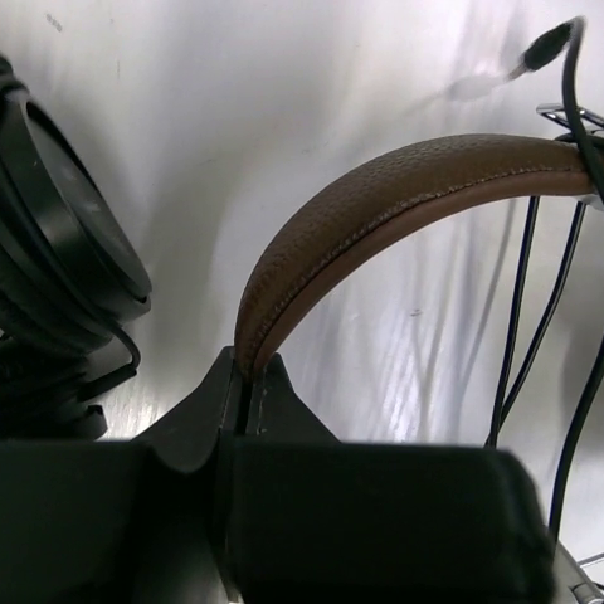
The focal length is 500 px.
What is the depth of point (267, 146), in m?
0.174
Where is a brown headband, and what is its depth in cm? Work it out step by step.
Position in the image: (419, 183)
Opposite edges: (239, 308), (546, 140)
Span in the image = sqrt((546 - 239)^2 + (308 - 140)^2) = 350 px
True span ≈ 8.1 cm
Depth = focal length * true span / span in the image = 500 * 8.1 / 350 = 11.6 cm
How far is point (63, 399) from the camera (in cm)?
13.3
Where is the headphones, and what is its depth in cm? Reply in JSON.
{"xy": [23, 233], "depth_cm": 11.0}
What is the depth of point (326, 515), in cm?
3.1
